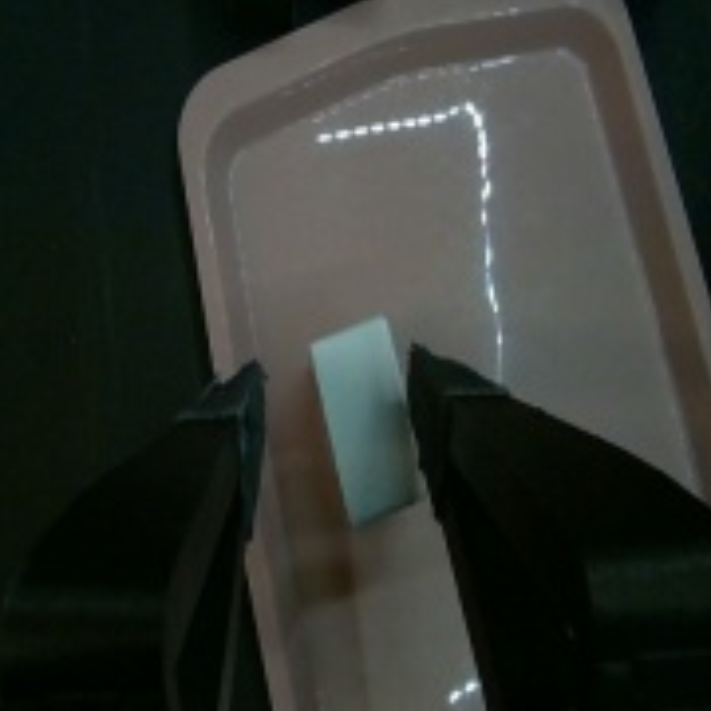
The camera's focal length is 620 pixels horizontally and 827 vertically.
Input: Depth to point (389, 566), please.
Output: 19.3 cm
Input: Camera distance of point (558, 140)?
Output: 20.6 cm
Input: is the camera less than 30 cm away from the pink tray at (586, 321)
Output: Yes
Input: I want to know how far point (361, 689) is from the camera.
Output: 19.0 cm
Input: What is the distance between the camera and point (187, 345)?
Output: 18.9 cm
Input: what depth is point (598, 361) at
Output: 20.3 cm
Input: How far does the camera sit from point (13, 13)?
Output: 19.0 cm
